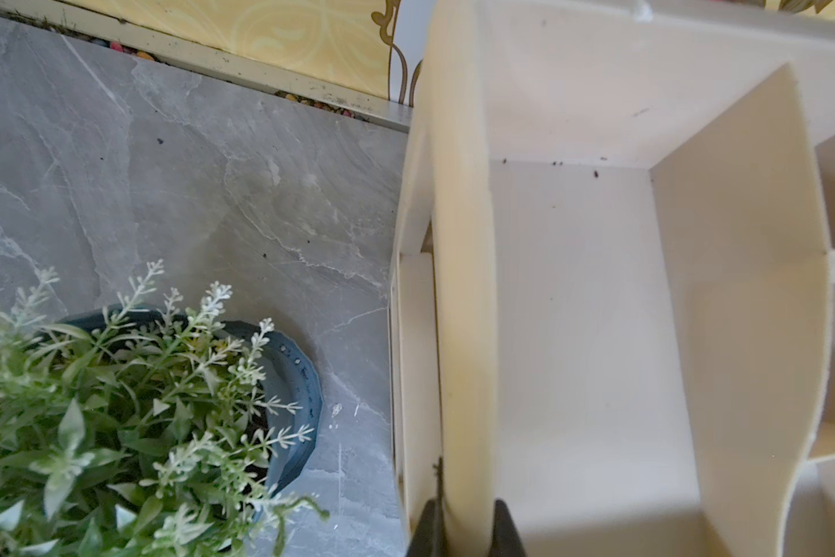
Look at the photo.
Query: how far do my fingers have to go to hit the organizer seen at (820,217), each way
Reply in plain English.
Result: The gripper-frame move from the fingertips to the organizer is 96 millimetres to the right, 61 millimetres up and 39 millimetres forward.
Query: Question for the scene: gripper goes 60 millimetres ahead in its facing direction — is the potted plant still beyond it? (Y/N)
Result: N.
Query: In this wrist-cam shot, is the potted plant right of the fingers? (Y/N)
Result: N.
